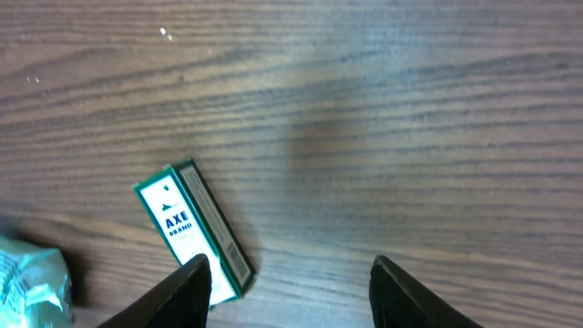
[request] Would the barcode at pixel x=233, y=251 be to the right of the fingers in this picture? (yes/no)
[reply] No.
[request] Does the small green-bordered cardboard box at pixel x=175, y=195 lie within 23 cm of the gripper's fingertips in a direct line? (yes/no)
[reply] Yes.
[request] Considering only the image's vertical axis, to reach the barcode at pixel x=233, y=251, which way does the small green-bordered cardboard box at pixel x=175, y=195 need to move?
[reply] Down.
